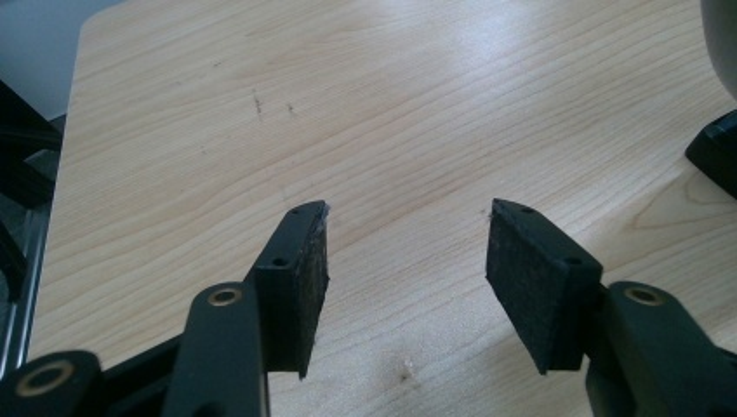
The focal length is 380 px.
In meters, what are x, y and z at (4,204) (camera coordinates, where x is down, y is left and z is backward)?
(-0.013, 1.242, -1.277)

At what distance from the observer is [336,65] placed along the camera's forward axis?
0.271m

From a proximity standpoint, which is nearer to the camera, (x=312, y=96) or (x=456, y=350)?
(x=456, y=350)

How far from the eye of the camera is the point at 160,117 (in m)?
0.280

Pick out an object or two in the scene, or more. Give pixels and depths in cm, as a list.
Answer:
- stapler (717, 152): 16.1 cm

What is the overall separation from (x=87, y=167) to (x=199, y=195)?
0.344 ft

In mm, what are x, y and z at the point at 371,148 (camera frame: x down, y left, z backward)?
(-34, -1, -218)

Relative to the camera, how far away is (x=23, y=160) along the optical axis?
1137 millimetres

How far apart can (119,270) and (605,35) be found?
31.8cm

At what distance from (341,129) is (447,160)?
2.76 inches

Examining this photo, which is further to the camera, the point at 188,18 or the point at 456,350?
the point at 188,18

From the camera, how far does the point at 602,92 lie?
0.680ft

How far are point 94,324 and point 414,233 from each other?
0.167 metres

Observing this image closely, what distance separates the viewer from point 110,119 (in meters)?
0.292

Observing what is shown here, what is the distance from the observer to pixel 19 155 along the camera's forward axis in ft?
3.647

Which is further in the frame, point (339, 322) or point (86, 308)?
point (86, 308)

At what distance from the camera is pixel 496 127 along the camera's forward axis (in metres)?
0.208

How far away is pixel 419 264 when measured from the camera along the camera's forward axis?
17.2 cm
